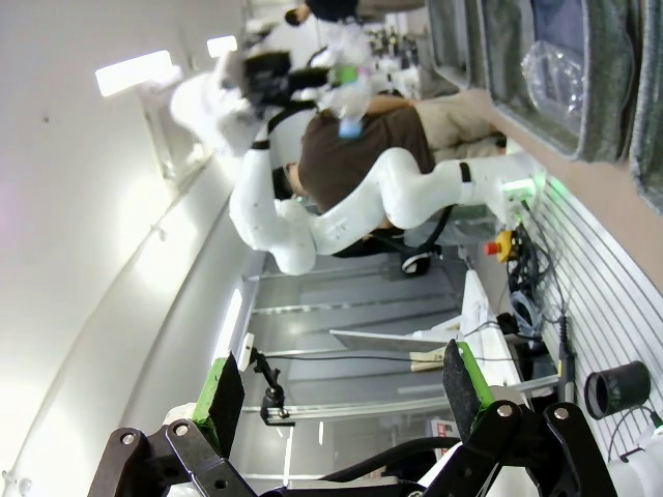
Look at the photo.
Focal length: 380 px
Is it the case that the spot at pixel (202,298) is closer to the camera than the spot at pixel (139,337)? Yes or no?

no

Answer this for the image: the spot at pixel (182,296) closer to the camera than the spot at pixel (134,136)? Yes or no?

no

What's the depth of the spot at pixel (269,467) in this frame? Give it in m.

Depth: 2.91 m.

